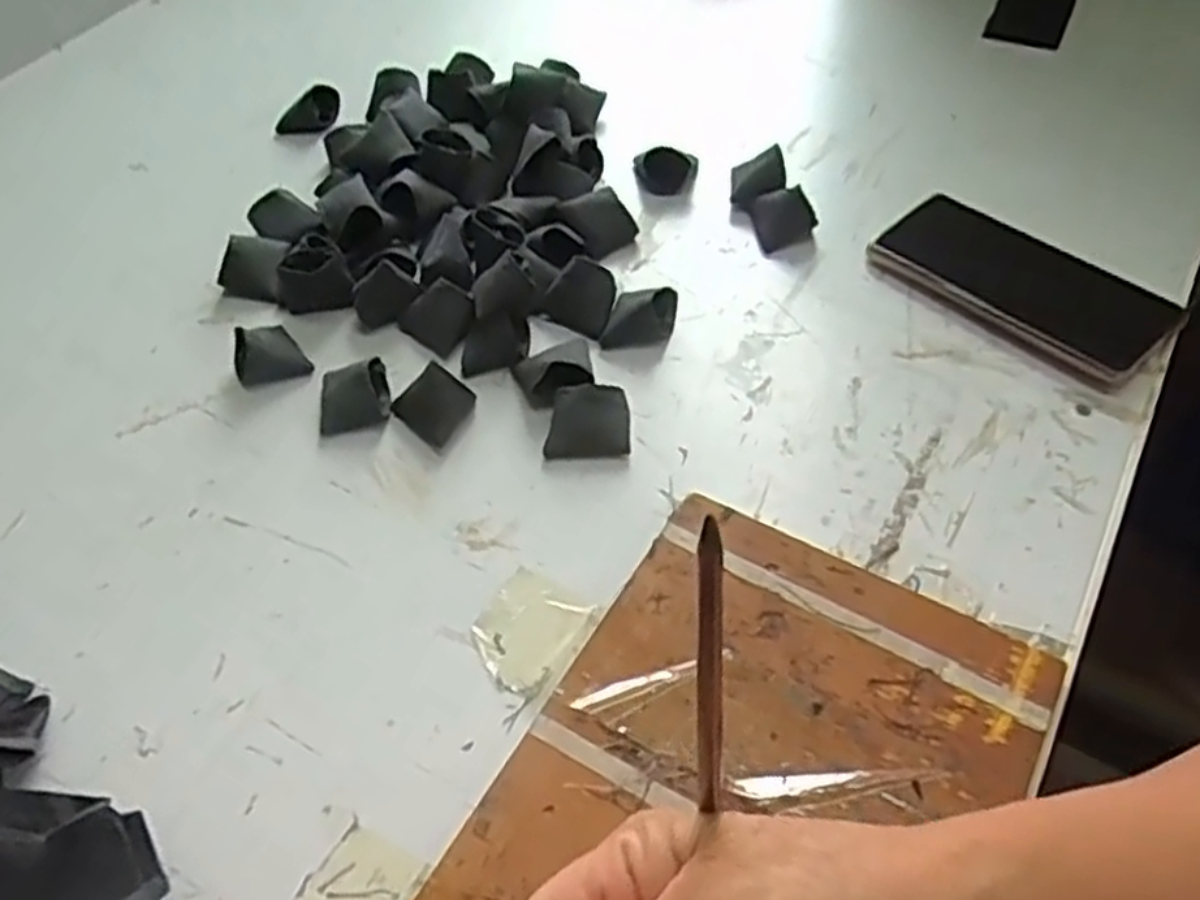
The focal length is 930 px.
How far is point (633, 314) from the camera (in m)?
0.518
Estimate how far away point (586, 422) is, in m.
0.468
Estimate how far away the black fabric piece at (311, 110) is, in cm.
67.0
